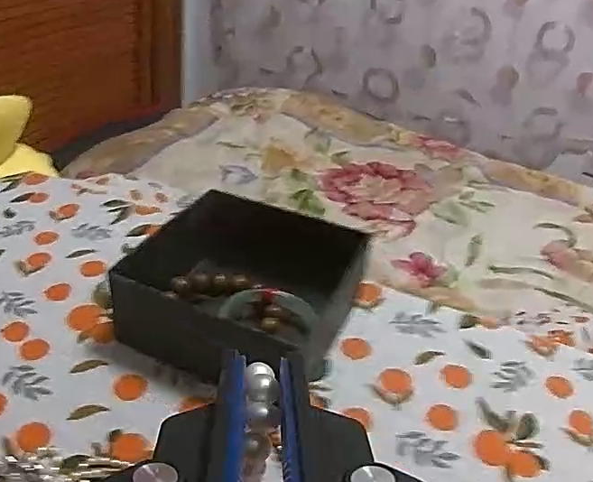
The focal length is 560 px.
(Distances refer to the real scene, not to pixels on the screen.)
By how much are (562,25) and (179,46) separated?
1.619 meters

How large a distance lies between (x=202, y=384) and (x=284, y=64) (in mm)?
2098

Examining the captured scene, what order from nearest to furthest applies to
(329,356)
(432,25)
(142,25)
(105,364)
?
(105,364)
(329,356)
(142,25)
(432,25)

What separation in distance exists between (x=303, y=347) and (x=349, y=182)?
0.966 metres

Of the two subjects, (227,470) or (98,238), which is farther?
(98,238)

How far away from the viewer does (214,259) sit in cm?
43.1

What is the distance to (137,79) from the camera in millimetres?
1366

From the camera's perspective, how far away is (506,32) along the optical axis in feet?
6.026

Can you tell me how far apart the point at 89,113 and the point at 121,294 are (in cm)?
105.1

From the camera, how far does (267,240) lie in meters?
0.409

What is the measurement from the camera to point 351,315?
0.392 metres

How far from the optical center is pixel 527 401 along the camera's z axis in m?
0.330

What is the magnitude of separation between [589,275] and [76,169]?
1040 millimetres

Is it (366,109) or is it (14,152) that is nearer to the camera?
(14,152)

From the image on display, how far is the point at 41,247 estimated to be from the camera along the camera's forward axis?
1.404 feet

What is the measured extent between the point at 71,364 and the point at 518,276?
835mm

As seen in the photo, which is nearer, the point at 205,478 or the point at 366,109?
the point at 205,478

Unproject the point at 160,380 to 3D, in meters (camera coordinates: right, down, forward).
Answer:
(-0.082, 0.085, 0.323)

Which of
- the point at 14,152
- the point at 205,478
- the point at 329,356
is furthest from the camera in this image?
the point at 14,152

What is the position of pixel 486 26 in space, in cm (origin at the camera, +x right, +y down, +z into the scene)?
(71.0, -78.2, 185.9)

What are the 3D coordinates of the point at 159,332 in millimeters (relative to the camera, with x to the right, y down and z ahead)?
(-81, 54, 320)

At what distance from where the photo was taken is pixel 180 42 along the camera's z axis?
7.692 ft

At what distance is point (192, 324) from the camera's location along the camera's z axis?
0.303 meters
